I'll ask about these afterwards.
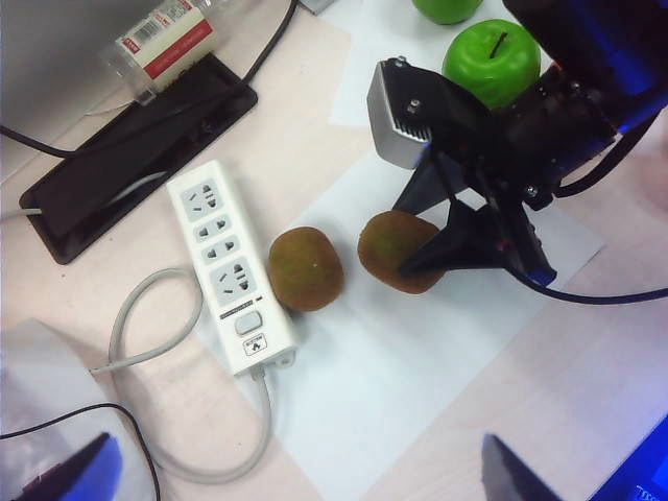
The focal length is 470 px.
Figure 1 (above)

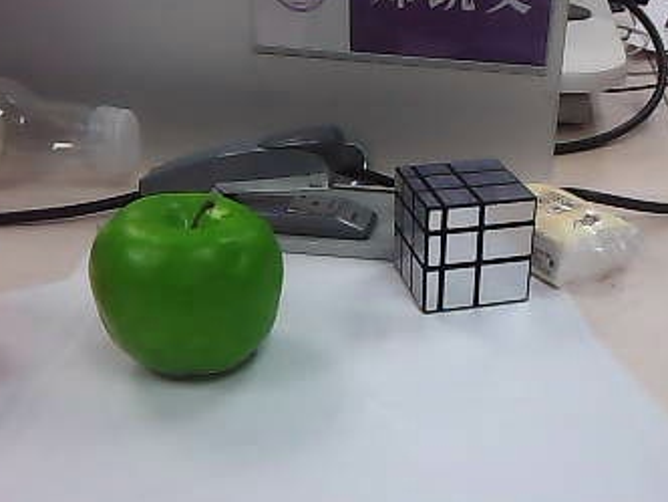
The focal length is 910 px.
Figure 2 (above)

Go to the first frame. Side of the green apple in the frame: right.
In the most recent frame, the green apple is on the left.
